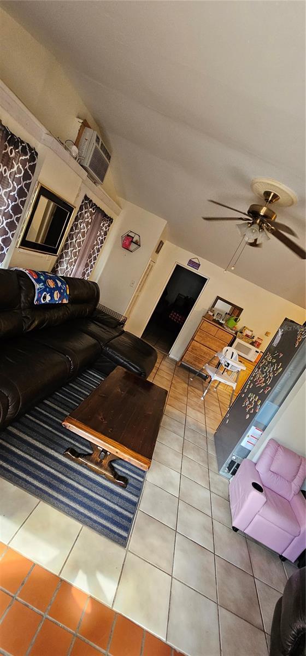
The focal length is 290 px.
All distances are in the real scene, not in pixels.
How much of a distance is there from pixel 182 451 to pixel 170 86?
3.12m

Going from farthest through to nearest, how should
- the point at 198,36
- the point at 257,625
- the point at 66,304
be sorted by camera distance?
the point at 66,304
the point at 257,625
the point at 198,36

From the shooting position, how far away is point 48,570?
1.48 meters

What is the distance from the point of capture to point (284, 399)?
2.70 metres

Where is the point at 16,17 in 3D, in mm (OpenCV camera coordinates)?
(-898, -2046, 1918)

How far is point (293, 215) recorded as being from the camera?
2666 millimetres

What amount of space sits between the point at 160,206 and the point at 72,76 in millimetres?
2070

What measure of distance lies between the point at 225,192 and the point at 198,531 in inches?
119

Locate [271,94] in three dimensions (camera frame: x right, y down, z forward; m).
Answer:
(0.63, -1.25, 1.56)

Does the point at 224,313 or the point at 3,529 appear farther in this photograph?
the point at 224,313

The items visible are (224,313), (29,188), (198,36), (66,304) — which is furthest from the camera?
(224,313)

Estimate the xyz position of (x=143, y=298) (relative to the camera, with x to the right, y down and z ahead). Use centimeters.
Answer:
(-19, -63, 625)

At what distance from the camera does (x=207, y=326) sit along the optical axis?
5750mm

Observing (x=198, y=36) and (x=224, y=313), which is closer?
(x=198, y=36)

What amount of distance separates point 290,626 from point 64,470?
153 centimetres

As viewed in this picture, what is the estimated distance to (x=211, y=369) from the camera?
4.90 metres

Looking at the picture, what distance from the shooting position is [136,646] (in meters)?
1.37

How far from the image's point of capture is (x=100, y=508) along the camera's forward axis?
1947 mm

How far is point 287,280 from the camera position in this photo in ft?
15.2

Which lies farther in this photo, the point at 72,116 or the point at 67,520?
the point at 72,116

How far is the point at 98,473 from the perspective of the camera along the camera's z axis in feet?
7.29

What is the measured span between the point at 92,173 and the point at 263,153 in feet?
6.73

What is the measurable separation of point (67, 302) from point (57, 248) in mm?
685
